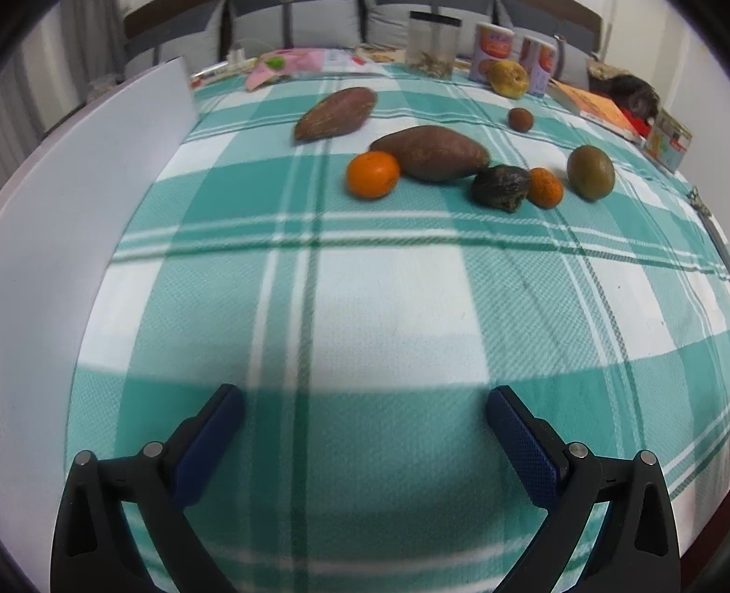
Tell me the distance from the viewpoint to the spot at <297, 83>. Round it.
Around 34 cm.
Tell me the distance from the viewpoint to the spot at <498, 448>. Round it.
Around 10 cm.
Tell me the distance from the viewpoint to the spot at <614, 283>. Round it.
Around 14 cm.
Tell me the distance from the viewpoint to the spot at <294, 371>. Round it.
Around 12 cm.
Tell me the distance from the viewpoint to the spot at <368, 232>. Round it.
Around 16 cm.
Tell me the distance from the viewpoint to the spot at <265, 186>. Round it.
Around 19 cm.
